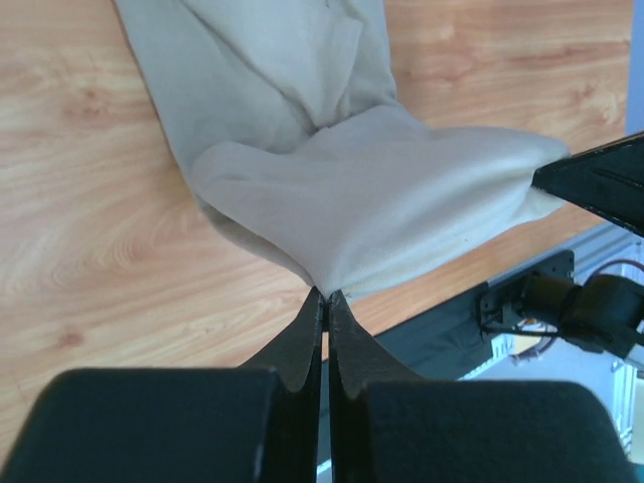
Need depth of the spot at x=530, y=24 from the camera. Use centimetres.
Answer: About 45 cm.
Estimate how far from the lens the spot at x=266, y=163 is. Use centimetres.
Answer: About 27 cm.
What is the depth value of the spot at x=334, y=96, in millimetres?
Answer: About 331 mm.
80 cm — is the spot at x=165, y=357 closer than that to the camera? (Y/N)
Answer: Y.
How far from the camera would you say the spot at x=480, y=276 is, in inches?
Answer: About 20 in.
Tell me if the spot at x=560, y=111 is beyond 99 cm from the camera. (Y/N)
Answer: N.
